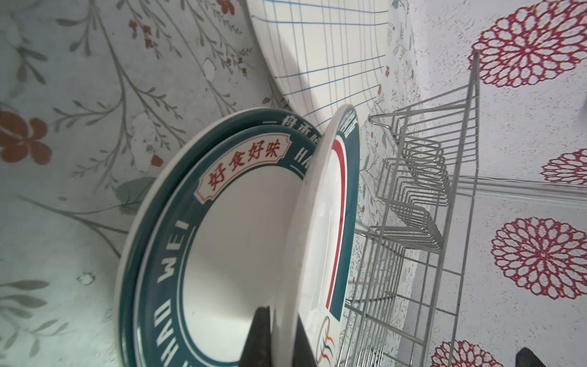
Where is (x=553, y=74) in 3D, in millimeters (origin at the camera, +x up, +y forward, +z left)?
(195, 493, -497)

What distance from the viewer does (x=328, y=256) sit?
0.19 metres

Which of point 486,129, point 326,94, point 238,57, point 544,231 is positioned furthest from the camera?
point 544,231

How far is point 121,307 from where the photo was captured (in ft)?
0.29

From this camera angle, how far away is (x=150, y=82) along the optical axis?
115 millimetres

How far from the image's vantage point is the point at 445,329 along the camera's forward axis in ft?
2.34

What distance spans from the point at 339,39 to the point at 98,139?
0.755ft

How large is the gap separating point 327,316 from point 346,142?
0.14 m

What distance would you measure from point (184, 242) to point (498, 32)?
24.57 inches

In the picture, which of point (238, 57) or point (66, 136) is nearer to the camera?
point (66, 136)

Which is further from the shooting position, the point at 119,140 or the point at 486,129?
the point at 486,129

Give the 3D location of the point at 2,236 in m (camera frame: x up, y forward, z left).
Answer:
(-0.019, 0.080, 0.111)

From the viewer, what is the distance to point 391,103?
410mm

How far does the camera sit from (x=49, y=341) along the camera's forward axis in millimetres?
94

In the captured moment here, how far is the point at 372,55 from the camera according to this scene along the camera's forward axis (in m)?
0.31

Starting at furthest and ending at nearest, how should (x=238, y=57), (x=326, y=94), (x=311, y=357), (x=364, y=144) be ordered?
(x=364, y=144) > (x=326, y=94) > (x=238, y=57) > (x=311, y=357)

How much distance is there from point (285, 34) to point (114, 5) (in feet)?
0.38

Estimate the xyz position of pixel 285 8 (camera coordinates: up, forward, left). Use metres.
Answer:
(0.125, 0.179, 0.007)

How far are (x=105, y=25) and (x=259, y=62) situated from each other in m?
0.09

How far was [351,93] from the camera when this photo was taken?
280 millimetres

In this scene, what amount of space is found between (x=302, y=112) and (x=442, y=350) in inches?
32.32

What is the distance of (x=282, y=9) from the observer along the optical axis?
0.18m

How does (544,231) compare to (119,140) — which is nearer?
(119,140)
